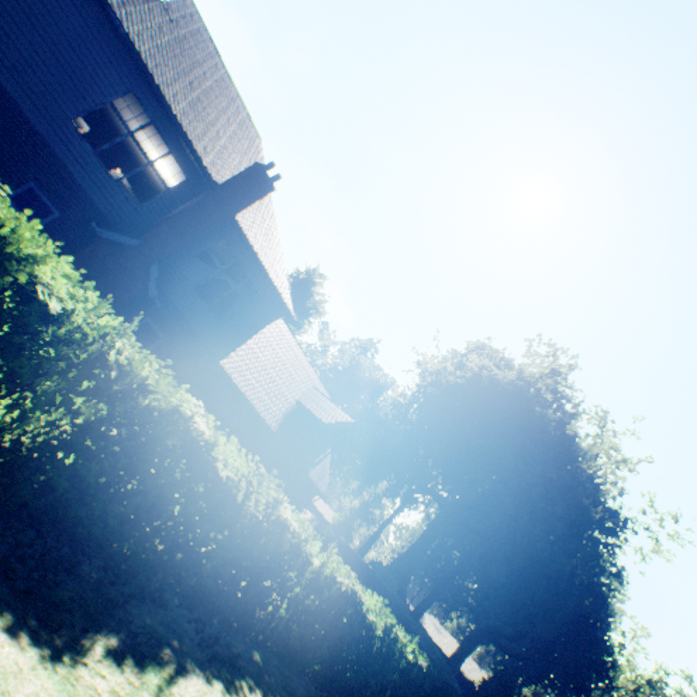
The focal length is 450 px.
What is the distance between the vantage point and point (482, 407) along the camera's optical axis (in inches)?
1674

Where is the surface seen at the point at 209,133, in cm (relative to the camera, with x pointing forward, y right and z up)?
(1602, -480, 755)

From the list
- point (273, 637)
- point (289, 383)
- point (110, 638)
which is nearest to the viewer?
point (110, 638)

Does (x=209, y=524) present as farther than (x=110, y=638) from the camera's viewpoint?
Yes

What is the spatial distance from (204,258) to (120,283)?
10.8m

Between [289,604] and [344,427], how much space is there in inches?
539

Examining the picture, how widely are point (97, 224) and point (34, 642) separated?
39.9ft

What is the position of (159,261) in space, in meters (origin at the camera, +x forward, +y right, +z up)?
(15.03, -6.03, 2.85)

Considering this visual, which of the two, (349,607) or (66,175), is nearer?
(349,607)

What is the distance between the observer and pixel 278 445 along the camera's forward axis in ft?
70.5

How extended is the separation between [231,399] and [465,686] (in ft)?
193

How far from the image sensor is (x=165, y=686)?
6108mm

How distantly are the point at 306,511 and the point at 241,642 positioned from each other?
106ft

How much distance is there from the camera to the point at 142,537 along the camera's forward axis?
7.65m

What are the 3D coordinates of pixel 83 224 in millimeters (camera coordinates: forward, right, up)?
(14090, -7871, 3743)

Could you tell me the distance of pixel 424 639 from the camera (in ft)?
103

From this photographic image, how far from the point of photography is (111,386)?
653 centimetres

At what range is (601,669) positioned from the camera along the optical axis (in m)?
48.1

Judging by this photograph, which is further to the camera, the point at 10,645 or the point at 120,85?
the point at 120,85

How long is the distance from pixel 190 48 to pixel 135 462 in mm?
15724

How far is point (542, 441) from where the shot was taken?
1613 inches

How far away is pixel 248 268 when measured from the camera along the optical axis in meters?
17.5

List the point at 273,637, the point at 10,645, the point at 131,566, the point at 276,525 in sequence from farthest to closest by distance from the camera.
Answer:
the point at 273,637
the point at 276,525
the point at 131,566
the point at 10,645
